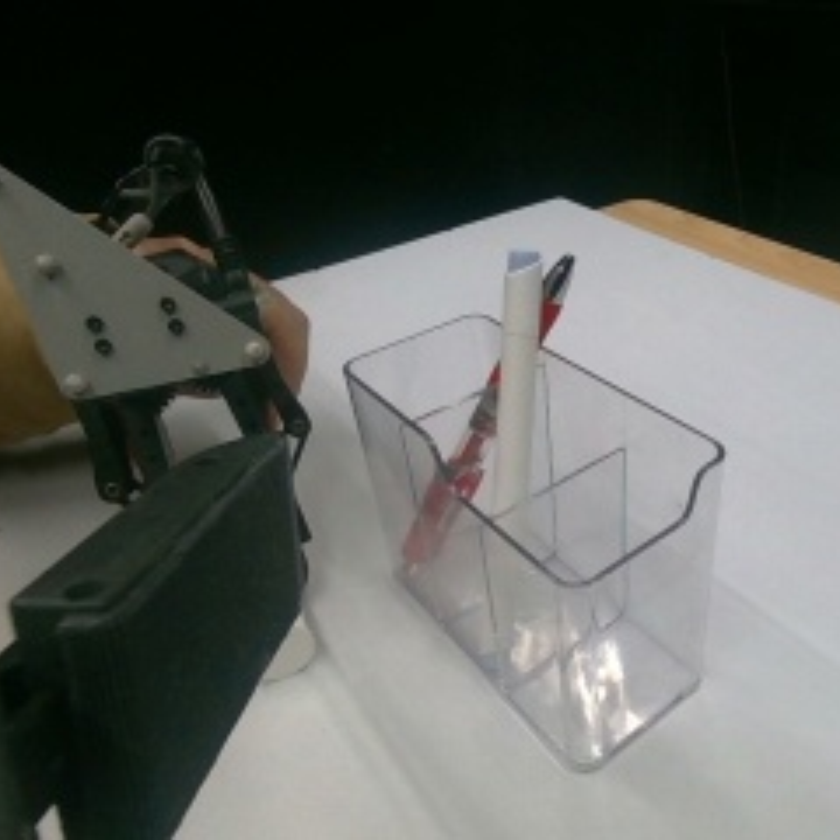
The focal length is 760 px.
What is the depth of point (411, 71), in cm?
118.2
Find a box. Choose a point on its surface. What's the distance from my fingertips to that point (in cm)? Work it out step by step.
Where the fingertips would meet: at (591, 464), depth: about 11.2 cm
Box: at (614, 579), depth: about 20.2 cm
Forward = object depth - fingertip depth = 20.2 - 11.2 = 9.0 cm
Right of the fingertips: about 1.3 cm
Down from the fingertips: about 3.6 cm
Distance = sqrt(forward^2 + right^2 + down^2) = sqrt(9.0^2 + 1.3^2 + 3.6^2) = 9.8 cm
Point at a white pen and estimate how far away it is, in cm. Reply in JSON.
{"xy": [516, 390], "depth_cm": 25.5}
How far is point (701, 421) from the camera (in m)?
0.411
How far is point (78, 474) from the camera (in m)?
0.401
